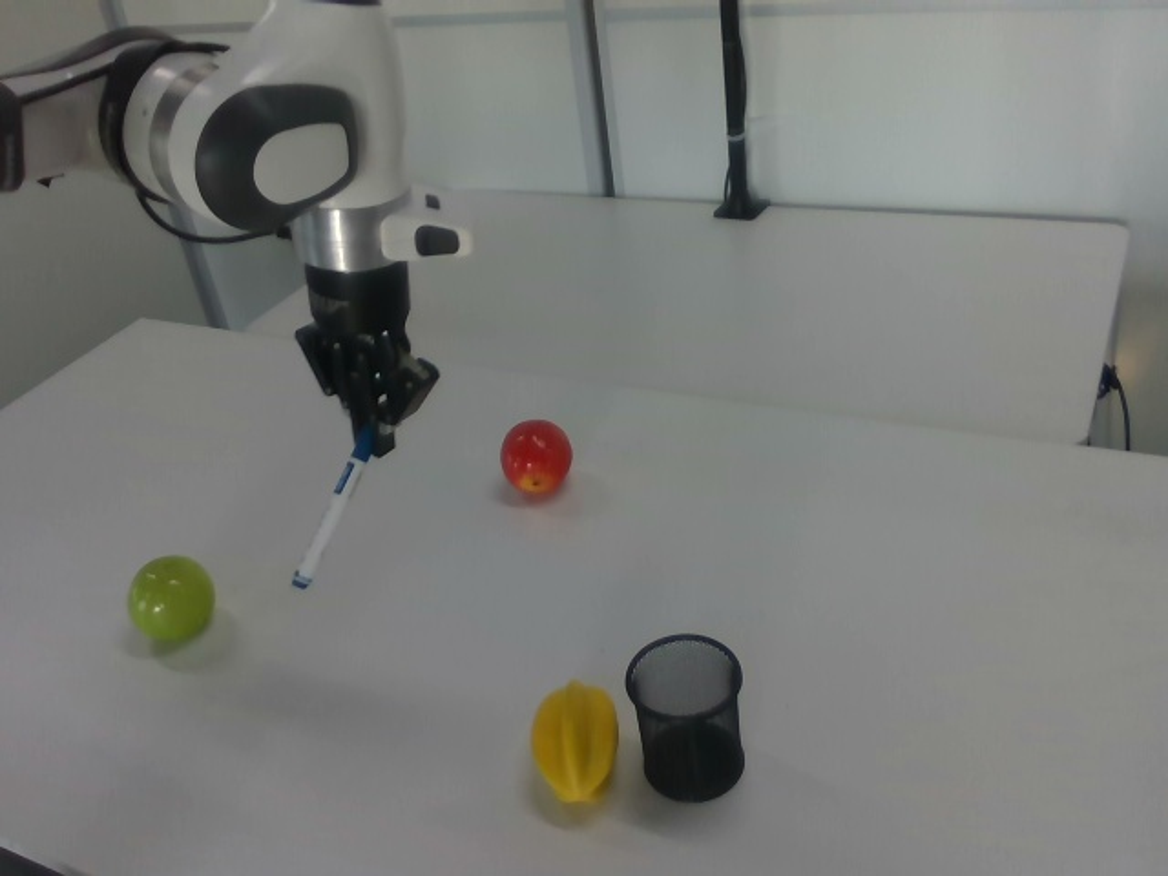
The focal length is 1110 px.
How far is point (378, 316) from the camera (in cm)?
81.4
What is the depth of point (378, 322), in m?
0.817
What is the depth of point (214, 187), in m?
0.659
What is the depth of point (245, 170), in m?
0.657
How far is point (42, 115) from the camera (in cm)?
66.9
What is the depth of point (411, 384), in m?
0.832
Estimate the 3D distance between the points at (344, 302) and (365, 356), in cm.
5.5
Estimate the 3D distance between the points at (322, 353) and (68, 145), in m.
0.256
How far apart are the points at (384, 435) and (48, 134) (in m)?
0.330
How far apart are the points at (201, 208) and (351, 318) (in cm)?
15.2
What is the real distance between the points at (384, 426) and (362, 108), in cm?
26.7
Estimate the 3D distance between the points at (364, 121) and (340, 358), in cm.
20.5
